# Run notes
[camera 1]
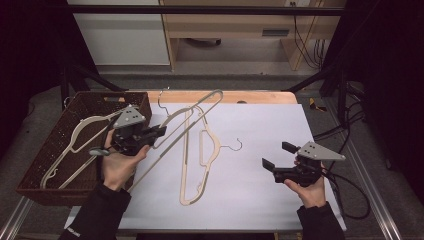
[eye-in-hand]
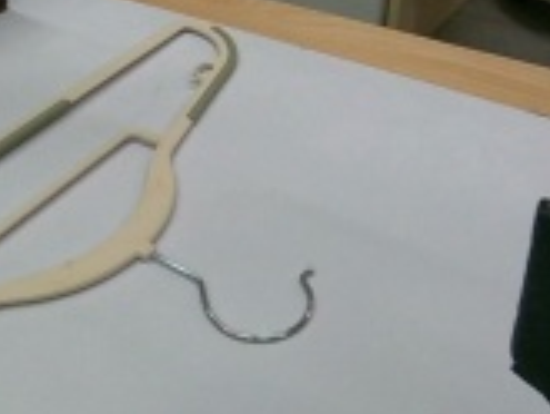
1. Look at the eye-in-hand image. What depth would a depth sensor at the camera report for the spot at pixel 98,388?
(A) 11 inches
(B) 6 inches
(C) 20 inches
(A) 11 inches
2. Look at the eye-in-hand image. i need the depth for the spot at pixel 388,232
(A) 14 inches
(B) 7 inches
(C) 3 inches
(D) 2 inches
(A) 14 inches
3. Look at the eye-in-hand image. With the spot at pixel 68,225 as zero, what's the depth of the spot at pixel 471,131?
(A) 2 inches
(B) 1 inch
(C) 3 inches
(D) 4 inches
(C) 3 inches
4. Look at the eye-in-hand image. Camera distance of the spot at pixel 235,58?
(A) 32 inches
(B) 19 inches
(B) 19 inches
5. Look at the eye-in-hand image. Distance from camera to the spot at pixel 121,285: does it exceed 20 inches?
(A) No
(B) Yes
(A) No
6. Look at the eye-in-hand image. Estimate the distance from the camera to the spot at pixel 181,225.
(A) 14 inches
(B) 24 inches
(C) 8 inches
(A) 14 inches
